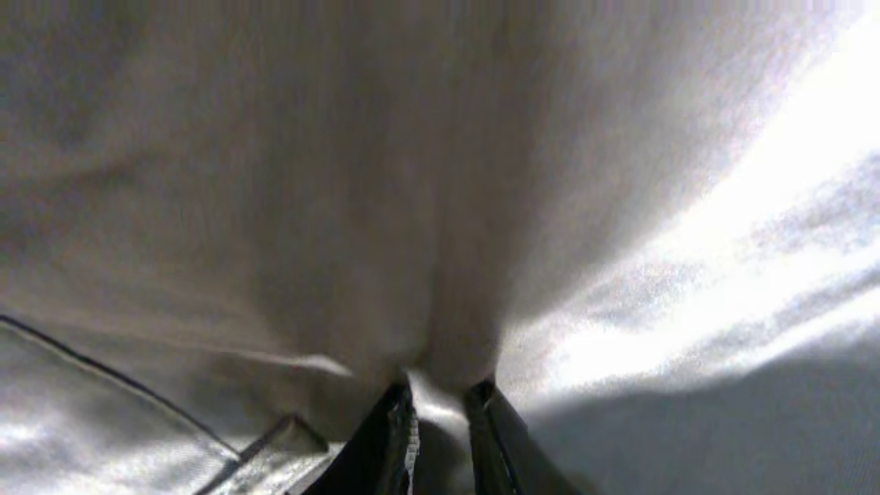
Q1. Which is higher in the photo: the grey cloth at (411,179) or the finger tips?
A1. the grey cloth at (411,179)

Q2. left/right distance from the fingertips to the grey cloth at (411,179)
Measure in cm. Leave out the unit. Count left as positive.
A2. 0.5

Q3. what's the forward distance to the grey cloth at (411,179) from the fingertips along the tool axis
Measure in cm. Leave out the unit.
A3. 0.7

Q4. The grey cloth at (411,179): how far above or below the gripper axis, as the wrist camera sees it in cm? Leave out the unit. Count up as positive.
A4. 4.8

